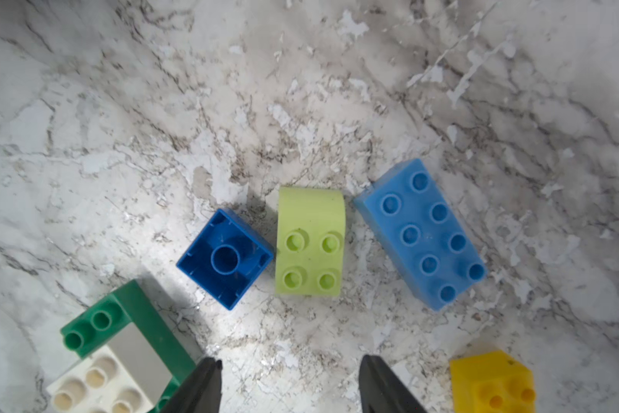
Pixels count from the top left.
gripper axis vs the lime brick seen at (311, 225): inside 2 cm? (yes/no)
No.
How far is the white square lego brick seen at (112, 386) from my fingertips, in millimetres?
Approximately 72 mm.
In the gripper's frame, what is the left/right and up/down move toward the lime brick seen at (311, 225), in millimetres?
Right by 12 mm, then up by 36 mm.
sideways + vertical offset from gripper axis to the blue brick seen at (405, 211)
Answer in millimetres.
Right by 56 mm, then up by 41 mm.
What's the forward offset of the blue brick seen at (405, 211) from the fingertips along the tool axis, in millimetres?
Approximately 48 mm.
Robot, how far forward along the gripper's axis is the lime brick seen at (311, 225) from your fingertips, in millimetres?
Approximately 45 mm.
